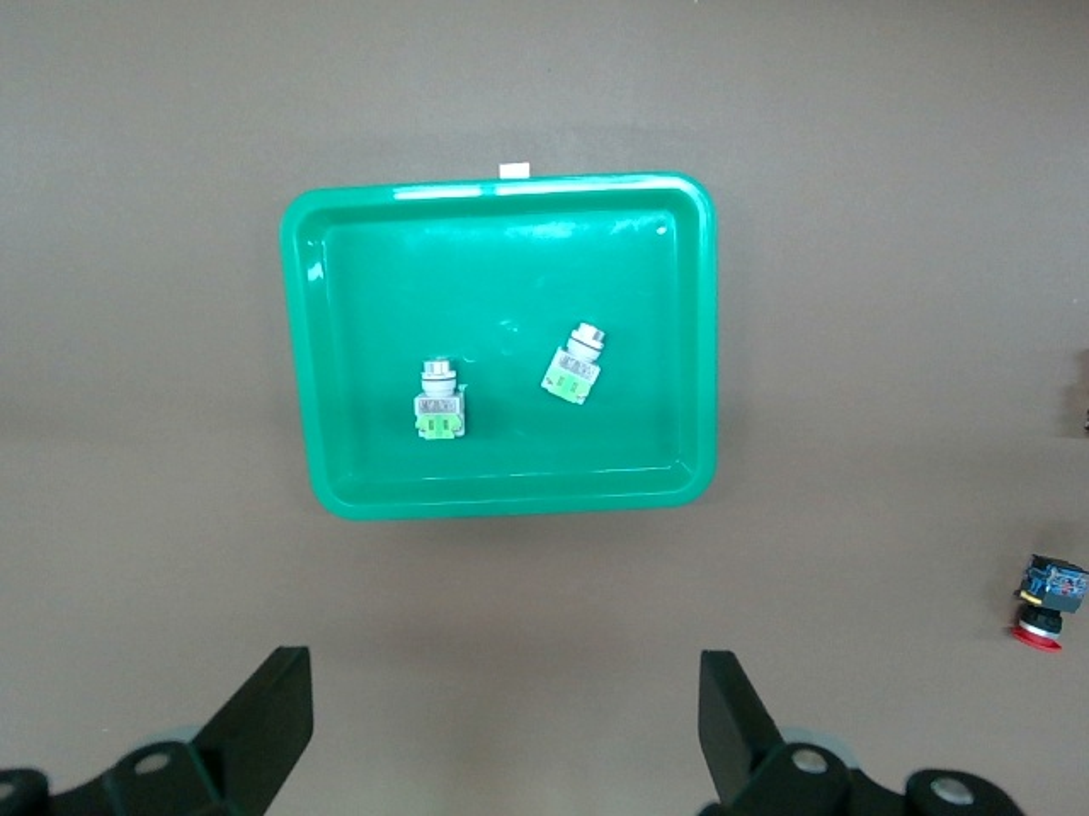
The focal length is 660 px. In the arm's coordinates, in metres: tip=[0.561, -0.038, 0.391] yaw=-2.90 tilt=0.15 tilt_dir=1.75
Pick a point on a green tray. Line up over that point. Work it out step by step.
Green tray: at (511, 255)
Spot straight below the gripper: (541, 380)
Error right in the image: about -0.021 m
Error up in the image: about 0.101 m
Image right, in the arm's axes = (cos(yaw), sin(yaw)) = (cos(-2.90), sin(-2.90)) = (-0.971, -0.239)
Image up, in the arm's axes = (-sin(yaw), cos(yaw)) = (0.239, -0.971)
Move = error right * image right + error up * image up = -0.021 * (-0.971, -0.239) + 0.101 * (0.239, -0.971) = (0.045, -0.093) m
Goal = tip + move = (0.561, -0.038) + (0.045, -0.093) = (0.606, -0.131) m
Distance to move = sqrt(0.045^2 + (-0.093)^2) = 0.103 m
Lined up before the move (within 0.02 m)? 0.103 >= 0.02, so no
